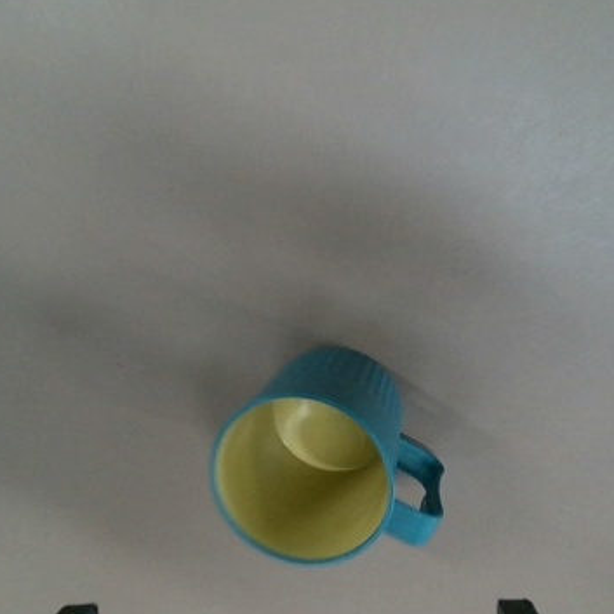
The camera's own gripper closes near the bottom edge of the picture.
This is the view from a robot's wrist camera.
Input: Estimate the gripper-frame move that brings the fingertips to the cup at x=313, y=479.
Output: left by 0.1 inches; down by 1.0 inches; forward by 8.2 inches
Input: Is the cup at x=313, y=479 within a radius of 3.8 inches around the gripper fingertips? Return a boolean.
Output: false
